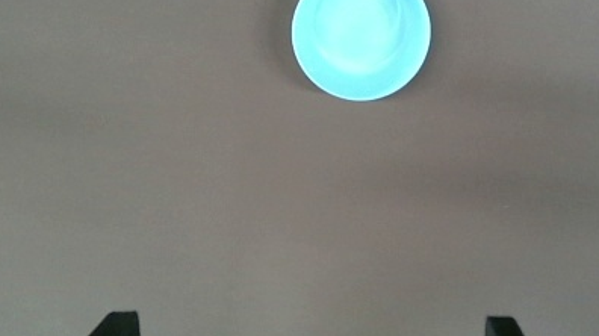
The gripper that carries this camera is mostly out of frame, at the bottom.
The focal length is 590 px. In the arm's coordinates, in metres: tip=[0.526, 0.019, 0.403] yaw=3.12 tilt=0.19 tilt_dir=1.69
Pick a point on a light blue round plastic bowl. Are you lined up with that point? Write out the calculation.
Light blue round plastic bowl: pixel (360, 23)
Spot straight below the gripper: (328, 49)
Error right in the image ~ 0.031 m
Error up in the image ~ 0.024 m
Image right, in the arm's axes = (cos(yaw), sin(yaw)) = (cos(3.12), sin(3.12)) = (-1.000, 0.022)
Image up, in the arm's axes = (-sin(yaw), cos(yaw)) = (-0.022, -1.000)
Move = error right * image right + error up * image up = 0.031 * (-1.000, 0.022) + 0.024 * (-0.022, -1.000) = (-0.032, -0.023) m
Target = tip + move = (0.526, 0.019) + (-0.032, -0.023) = (0.494, -0.004) m
Distance to move = sqrt((-0.032)**2 + (-0.023)**2) = 0.039 m
Lined up (within 0.02 m)? 0.039 >= 0.02, so no
